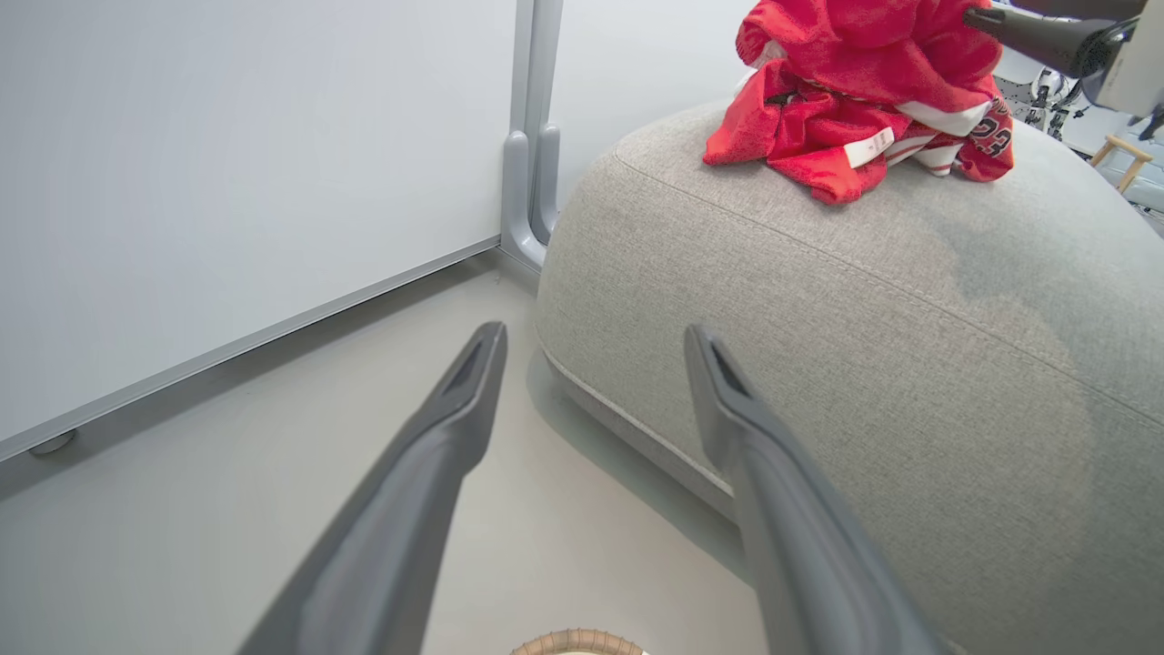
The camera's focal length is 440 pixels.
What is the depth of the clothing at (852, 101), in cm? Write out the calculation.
Physical span ≈ 19.3 cm
Edge pixels: (733, 101), (1004, 101)
Apparent span = 1004 − 733 = 271 px
Depth = focal length × physical span ÷ apparent span = 440 × 19.3 ÷ 271 = 31.3 cm
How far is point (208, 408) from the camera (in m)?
0.475
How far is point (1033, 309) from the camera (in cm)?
25.7
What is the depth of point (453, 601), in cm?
38.2
